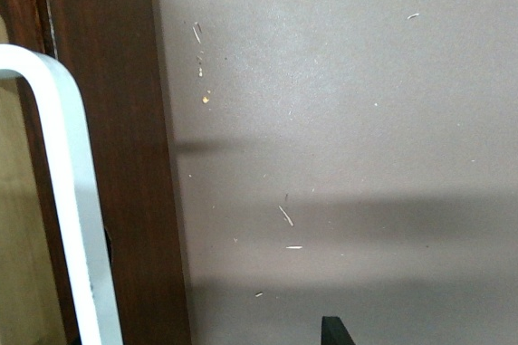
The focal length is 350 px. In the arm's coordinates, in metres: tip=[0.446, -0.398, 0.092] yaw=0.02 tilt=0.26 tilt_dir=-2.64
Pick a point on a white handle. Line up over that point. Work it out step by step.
White handle: pixel (67, 198)
Where the gripper would land: (258, 248)
Offset right in the picture ≈ -0.033 m
Offset up in the picture ≈ 0.072 m
Picture right, in the arm's axes = (cos(yaw), sin(yaw)) = (cos(0.02), sin(0.02)) = (1.000, 0.020)
Picture up, in the arm's axes = (-sin(yaw), cos(yaw)) = (-0.020, 1.000)
Move = offset right · picture right + offset up · picture up = -0.033 · (1.000, 0.020) + 0.072 · (-0.020, 1.000) = (-0.034, 0.071) m
Target = tip + move = (0.446, -0.398) + (-0.034, 0.071) = (0.412, -0.327) m
Length of the move = √((-0.034)² + 0.071²) = 0.079 m
Lined up to begin with (within 0.02 m)? 0.079 ≥ 0.02, so no
